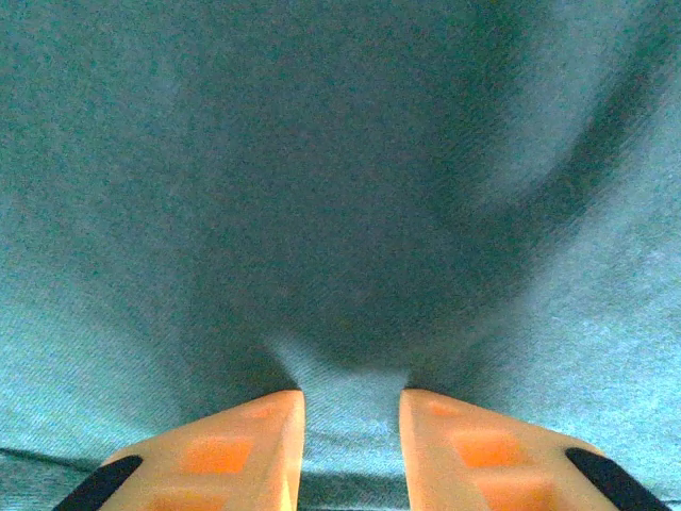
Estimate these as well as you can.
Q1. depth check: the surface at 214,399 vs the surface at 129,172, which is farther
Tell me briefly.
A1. The surface at 214,399 is further.

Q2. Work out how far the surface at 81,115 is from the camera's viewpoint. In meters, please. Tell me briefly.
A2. 0.062 m.

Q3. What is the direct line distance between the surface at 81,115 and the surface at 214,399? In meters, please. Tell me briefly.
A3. Estimated: 0.060 m.

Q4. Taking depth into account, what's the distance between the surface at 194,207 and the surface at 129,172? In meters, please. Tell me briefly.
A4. My estimate is 0.012 m.

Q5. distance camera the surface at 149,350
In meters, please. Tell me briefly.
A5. It's 0.086 m away.

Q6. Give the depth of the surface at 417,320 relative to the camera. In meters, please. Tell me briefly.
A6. 0.077 m or so.

